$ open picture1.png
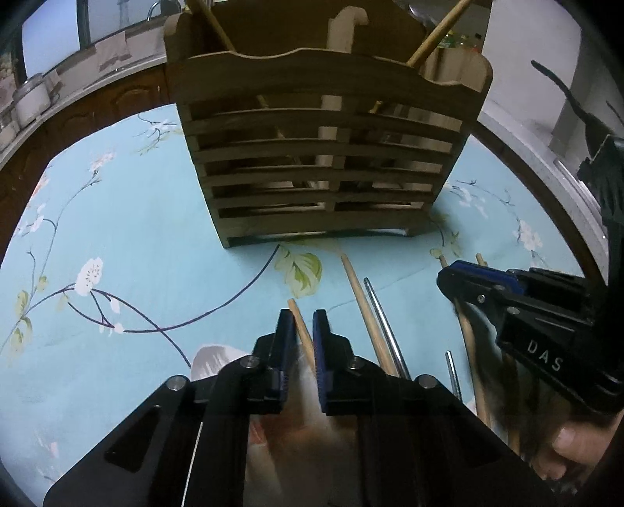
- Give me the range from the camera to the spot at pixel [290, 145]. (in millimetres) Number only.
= 101
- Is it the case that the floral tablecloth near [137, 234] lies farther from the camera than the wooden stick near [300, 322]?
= yes
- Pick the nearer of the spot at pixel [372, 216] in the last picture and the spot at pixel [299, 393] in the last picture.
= spot at pixel [299, 393] in the last picture
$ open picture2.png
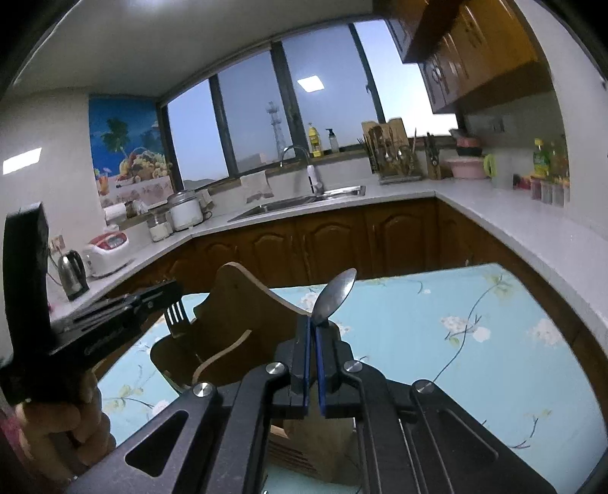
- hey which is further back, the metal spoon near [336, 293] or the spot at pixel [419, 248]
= spot at pixel [419, 248]
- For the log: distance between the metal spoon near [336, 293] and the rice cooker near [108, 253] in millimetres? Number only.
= 1281
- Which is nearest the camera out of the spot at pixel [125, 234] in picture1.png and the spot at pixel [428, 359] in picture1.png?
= spot at pixel [428, 359] in picture1.png
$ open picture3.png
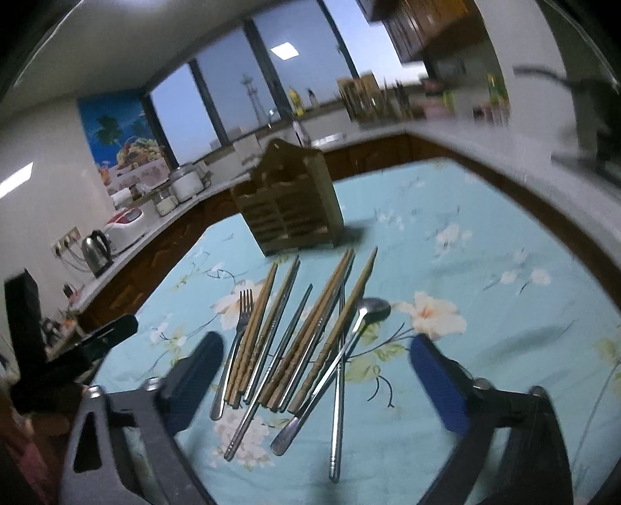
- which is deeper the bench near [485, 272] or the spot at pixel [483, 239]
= spot at pixel [483, 239]
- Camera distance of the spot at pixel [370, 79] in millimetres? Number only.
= 1260
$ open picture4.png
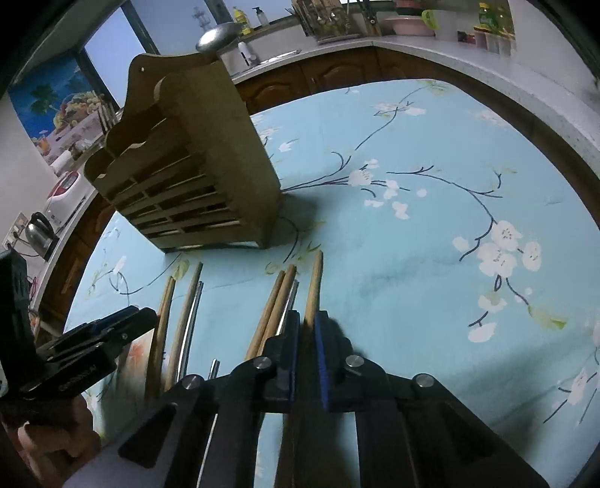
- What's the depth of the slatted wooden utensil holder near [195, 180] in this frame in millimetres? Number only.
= 128
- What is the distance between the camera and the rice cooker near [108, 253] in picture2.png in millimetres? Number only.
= 870
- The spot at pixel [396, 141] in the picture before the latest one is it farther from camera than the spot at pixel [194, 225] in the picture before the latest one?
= no
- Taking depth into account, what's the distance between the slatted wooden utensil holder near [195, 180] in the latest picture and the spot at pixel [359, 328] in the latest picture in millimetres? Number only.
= 131
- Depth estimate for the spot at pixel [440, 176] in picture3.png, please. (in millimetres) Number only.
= 461
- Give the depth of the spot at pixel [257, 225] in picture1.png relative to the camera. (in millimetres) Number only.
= 142
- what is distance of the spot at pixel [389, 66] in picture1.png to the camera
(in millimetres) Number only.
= 69
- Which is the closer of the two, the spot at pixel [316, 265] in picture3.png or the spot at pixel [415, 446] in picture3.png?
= spot at pixel [415, 446] in picture3.png
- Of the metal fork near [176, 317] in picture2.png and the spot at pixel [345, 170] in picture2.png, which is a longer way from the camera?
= spot at pixel [345, 170] in picture2.png
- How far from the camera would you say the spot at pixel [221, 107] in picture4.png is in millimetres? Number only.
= 117
